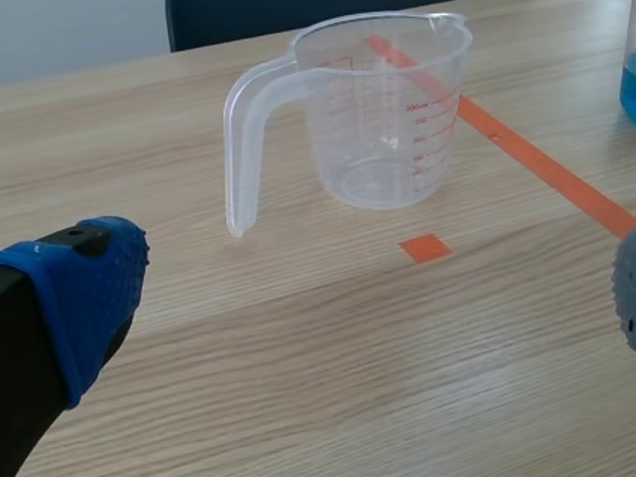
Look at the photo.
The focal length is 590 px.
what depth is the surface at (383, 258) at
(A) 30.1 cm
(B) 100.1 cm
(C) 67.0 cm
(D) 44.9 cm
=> A
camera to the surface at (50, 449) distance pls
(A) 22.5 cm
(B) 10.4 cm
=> A
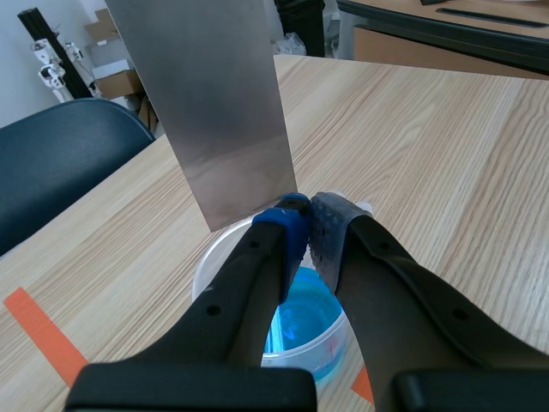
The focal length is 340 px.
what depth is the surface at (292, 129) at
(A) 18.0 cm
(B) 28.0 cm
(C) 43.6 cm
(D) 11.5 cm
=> C
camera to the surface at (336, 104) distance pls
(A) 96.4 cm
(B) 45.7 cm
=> B
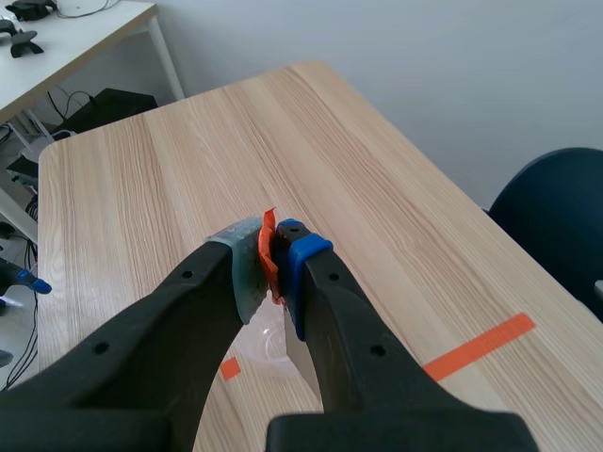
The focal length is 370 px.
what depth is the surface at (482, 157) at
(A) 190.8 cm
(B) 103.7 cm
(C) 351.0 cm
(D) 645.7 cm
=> B
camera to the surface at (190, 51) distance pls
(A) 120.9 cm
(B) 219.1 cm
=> A
